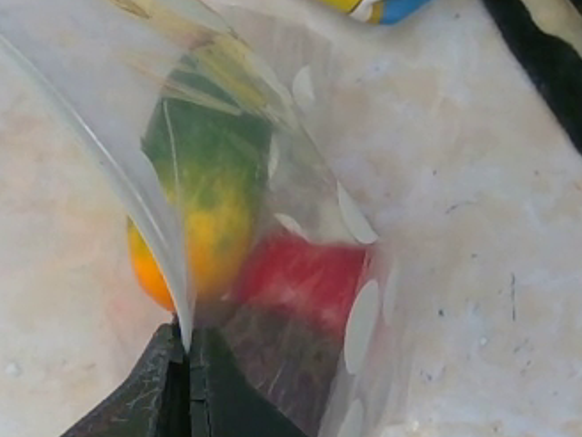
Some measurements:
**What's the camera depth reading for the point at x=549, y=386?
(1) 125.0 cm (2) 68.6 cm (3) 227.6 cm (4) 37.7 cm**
4

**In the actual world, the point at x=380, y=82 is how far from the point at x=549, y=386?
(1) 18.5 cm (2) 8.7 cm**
1

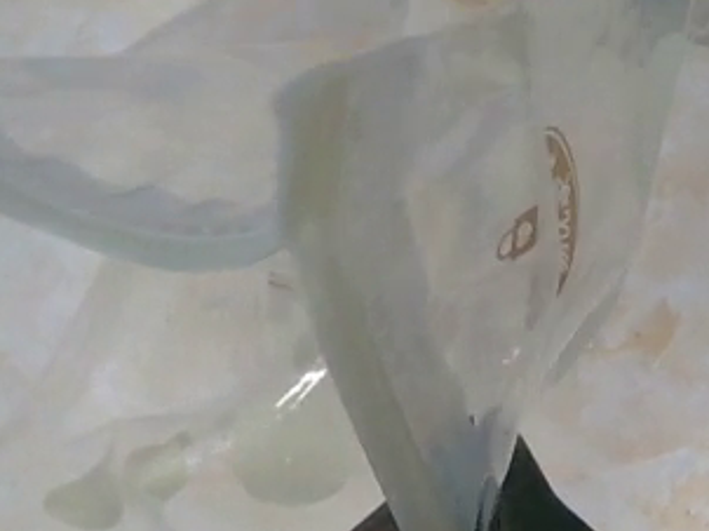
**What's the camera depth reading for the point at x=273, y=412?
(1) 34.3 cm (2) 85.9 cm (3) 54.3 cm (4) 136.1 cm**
1

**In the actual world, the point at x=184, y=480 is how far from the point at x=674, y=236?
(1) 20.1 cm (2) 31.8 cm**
1

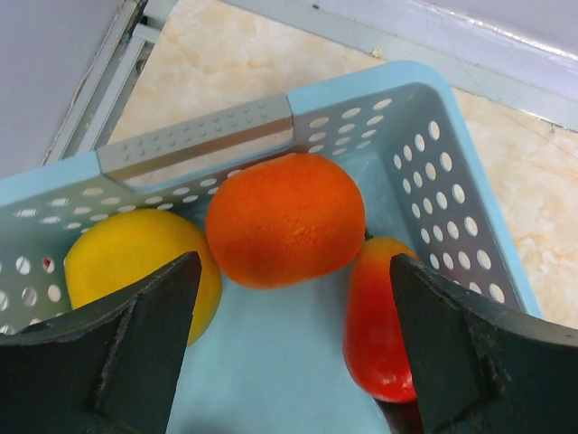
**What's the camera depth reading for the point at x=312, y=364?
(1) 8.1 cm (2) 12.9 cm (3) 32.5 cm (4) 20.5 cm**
4

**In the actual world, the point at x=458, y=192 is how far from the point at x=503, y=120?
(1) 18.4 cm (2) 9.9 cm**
2

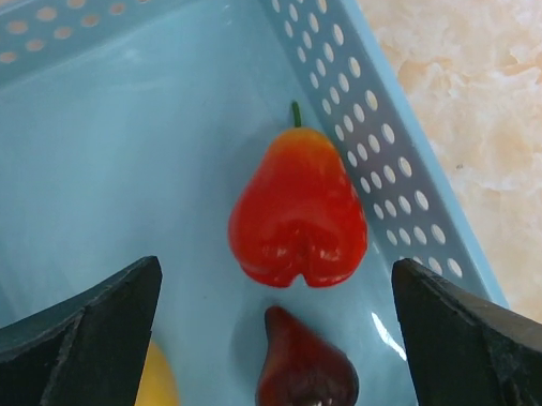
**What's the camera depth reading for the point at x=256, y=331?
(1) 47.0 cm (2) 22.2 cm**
2

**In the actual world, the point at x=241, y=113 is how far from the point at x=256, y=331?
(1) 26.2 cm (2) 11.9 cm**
2

